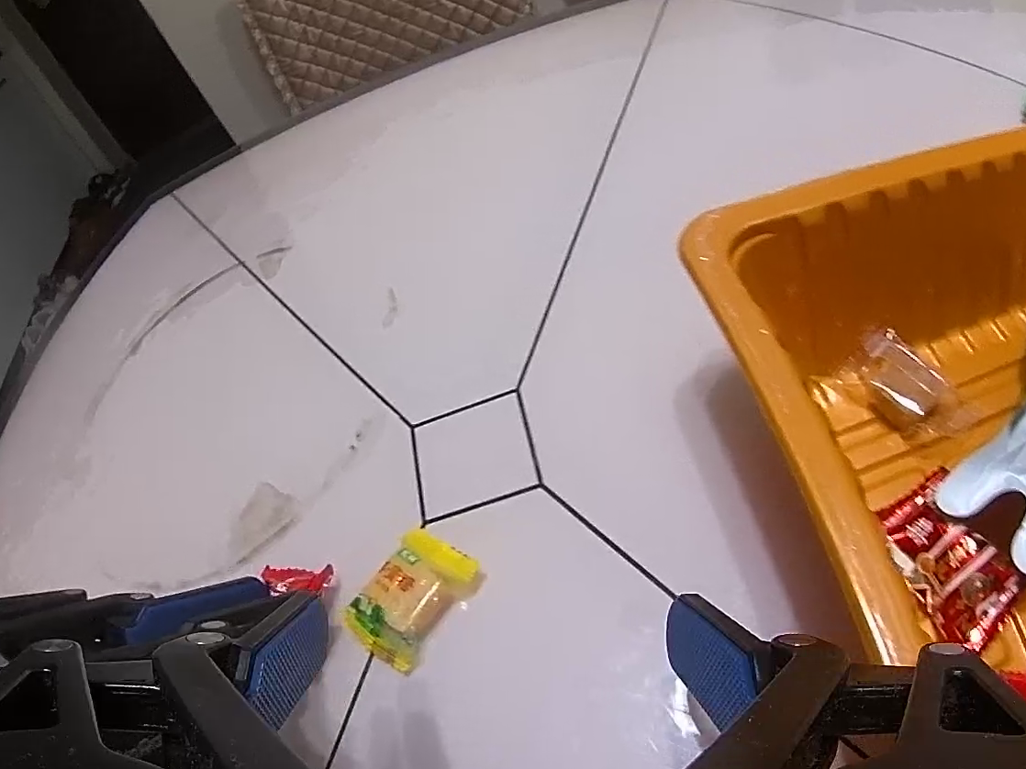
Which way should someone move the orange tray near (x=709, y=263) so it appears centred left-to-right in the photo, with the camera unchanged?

left

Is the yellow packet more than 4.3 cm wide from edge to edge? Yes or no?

no

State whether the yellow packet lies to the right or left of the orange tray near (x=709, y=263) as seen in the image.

left

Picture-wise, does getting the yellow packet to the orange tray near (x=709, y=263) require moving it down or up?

up

